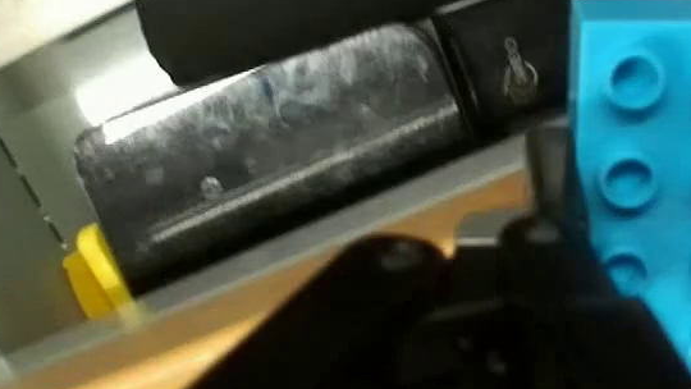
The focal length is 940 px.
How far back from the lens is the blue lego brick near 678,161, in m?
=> Roughly 0.141 meters.
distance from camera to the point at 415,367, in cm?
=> 11.8 centimeters or so.
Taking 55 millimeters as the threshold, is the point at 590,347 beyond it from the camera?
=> yes
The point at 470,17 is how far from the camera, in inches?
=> About 11.0 inches.
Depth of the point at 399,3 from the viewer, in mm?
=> It's about 285 millimeters away.
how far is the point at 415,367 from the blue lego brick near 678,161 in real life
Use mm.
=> It's about 56 millimeters.
